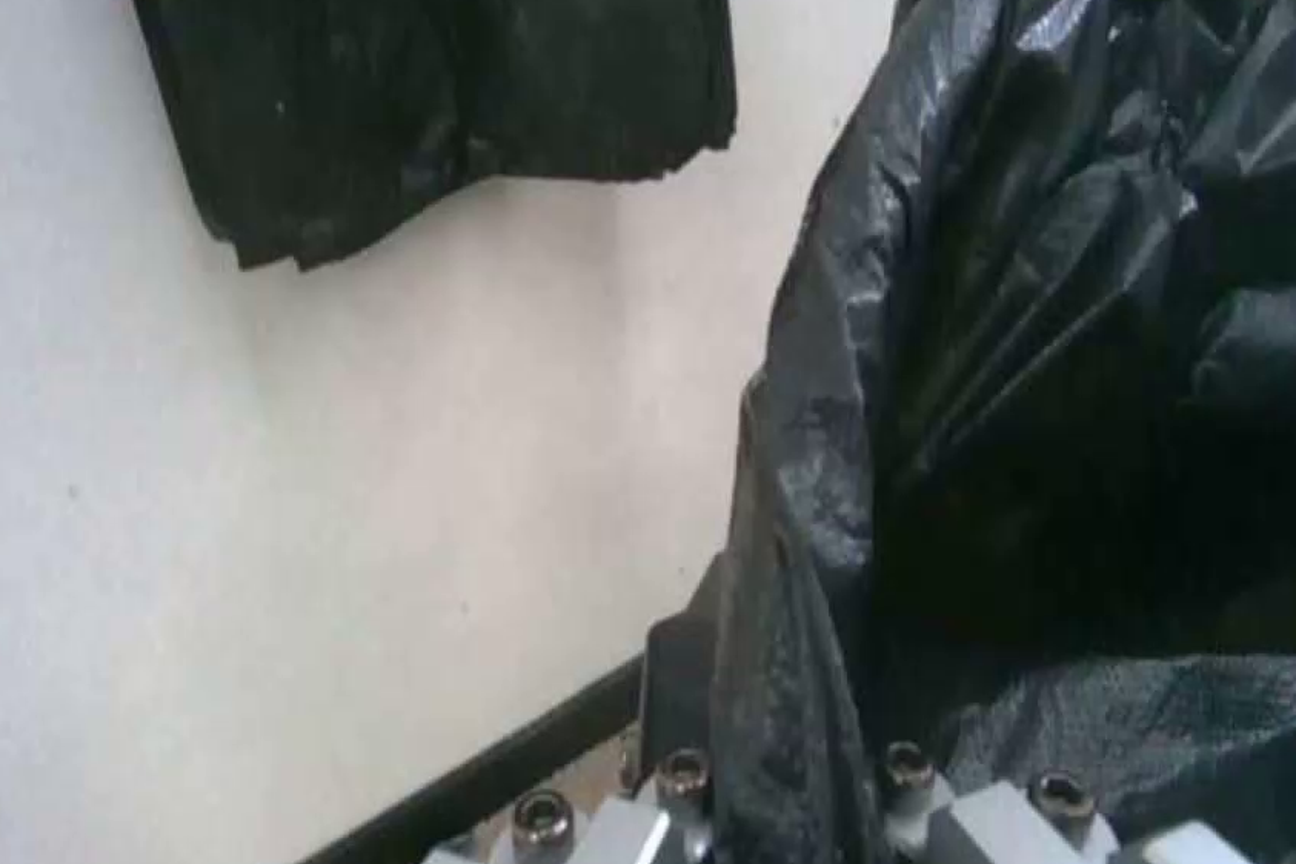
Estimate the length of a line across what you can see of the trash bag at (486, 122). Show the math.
Physical span ≈ 28.4 cm
Edge pixels: (171, 122), (734, 122)
Span in the image = 734 − 171 = 563 px
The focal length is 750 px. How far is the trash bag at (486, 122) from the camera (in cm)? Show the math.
Distance from the camera = focal length × physical span / span in the image = 750 × 28.4 / 563 = 37.8 cm
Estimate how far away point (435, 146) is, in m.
0.44
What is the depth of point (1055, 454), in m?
0.17
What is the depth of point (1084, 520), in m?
0.18
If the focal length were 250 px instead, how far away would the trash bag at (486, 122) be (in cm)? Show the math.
Distance from the camera = focal length × physical span / span in the image = 250 × 28.4 / 563 = 12.6 cm
